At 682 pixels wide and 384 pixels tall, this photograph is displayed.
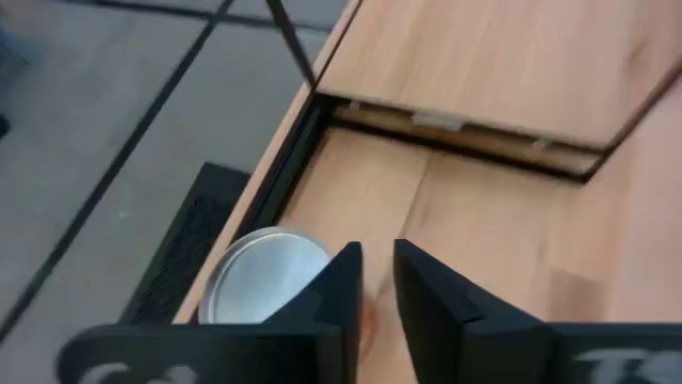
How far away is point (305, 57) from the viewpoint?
24.0 centimetres

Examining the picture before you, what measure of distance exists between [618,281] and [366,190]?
0.173 meters

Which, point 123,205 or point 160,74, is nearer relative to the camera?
point 123,205

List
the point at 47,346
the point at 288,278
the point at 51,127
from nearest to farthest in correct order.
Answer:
the point at 288,278 → the point at 47,346 → the point at 51,127

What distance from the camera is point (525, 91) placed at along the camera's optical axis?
0.223 metres

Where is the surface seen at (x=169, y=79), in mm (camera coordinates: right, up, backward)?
(-845, 562, -1662)

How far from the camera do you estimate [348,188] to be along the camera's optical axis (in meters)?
0.277

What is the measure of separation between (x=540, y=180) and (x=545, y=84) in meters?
0.065

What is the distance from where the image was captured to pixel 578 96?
0.698 ft

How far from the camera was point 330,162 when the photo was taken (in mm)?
290

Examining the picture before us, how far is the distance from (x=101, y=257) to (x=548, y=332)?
1616mm

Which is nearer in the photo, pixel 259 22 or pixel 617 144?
pixel 617 144

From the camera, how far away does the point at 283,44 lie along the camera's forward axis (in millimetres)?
1560

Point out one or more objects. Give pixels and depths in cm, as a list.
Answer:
- orange-labelled can (261,283): 15.9 cm

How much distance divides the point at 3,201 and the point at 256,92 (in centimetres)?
129.8

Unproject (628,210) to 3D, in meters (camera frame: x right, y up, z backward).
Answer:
(0.184, -0.010, -0.222)

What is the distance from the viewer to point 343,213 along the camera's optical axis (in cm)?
27.0

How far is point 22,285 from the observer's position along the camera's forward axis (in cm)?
135.6
